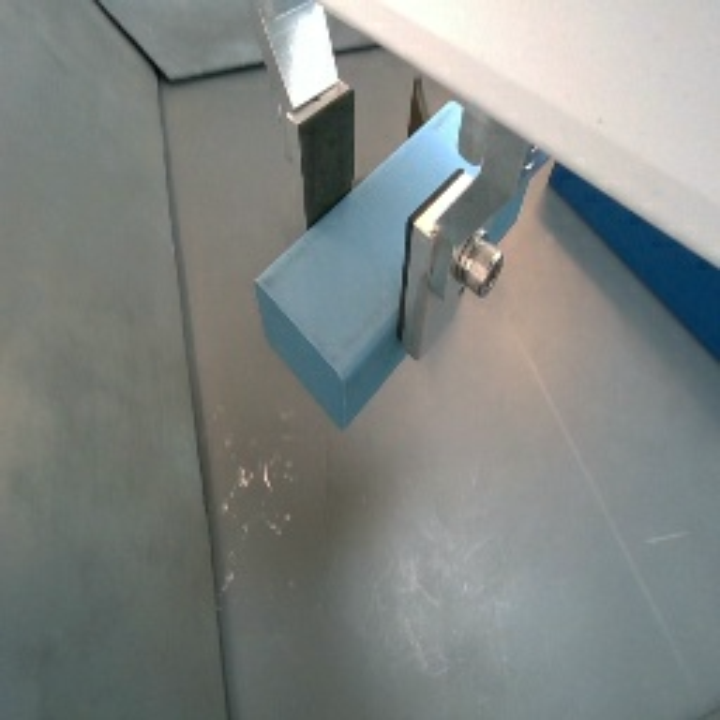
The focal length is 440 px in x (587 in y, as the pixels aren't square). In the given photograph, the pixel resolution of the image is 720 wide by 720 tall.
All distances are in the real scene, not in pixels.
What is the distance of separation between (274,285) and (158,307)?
0.724 ft

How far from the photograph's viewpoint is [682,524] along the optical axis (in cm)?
28.6

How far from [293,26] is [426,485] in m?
0.23

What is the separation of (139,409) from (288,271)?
17.8 centimetres

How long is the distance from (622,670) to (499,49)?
28.2cm

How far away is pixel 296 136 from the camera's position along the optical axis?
12.8cm

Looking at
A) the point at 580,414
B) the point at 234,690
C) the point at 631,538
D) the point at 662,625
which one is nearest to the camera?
the point at 234,690

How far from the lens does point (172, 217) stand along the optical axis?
39.5 centimetres

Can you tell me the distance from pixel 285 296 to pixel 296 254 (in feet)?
0.04

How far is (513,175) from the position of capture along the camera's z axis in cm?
9.8

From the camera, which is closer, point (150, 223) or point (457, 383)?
point (457, 383)

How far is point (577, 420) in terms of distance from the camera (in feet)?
1.04

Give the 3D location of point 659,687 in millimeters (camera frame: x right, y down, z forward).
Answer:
(173, 139, 245)

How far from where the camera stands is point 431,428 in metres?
0.31

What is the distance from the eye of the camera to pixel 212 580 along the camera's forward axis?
0.25m

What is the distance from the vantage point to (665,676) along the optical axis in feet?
0.81

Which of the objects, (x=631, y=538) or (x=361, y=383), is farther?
(x=631, y=538)

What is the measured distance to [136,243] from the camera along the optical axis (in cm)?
33.6

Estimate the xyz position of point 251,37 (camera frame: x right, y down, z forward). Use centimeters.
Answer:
(-11.3, -27.3, 49.3)

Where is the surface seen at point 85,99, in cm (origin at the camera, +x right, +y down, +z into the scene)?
(-22.7, -16.6, 37.1)

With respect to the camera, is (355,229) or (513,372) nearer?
(355,229)

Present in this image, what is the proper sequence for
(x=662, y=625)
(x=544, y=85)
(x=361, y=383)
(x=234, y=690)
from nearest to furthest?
(x=544, y=85), (x=361, y=383), (x=234, y=690), (x=662, y=625)

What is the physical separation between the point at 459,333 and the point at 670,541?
0.17m
